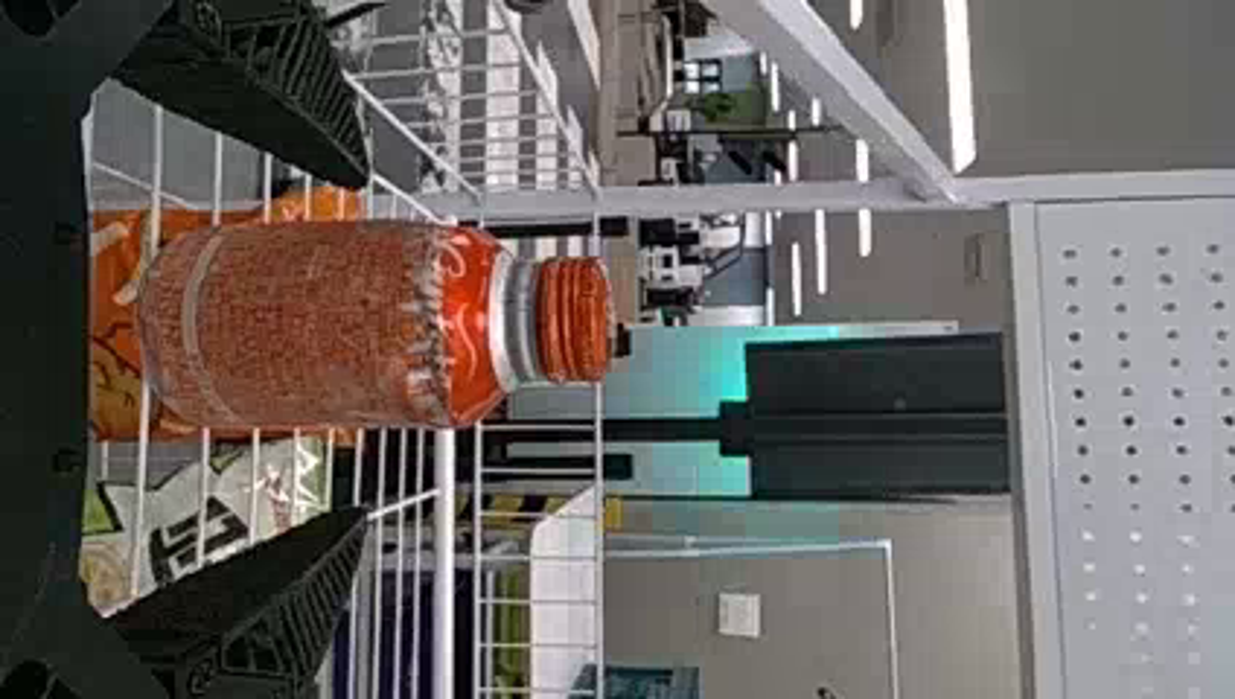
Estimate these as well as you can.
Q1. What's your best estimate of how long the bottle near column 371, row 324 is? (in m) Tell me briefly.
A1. At full length, the bottle near column 371, row 324 measures close to 0.129 metres.

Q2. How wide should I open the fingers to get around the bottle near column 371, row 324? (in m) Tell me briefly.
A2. The real width of the bottle near column 371, row 324 is roughly 0.056 metres.

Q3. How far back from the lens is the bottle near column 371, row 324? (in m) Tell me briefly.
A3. In camera coordinates, the bottle near column 371, row 324 has a depth of 0.163 metres.

